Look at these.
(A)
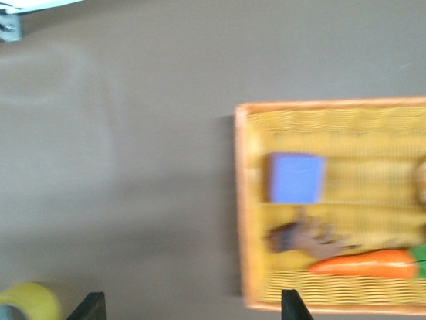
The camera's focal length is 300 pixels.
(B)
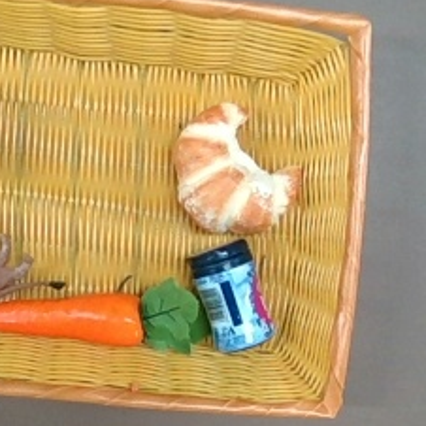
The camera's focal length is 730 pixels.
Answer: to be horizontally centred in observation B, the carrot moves right.
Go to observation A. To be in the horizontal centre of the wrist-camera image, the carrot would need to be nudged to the left.
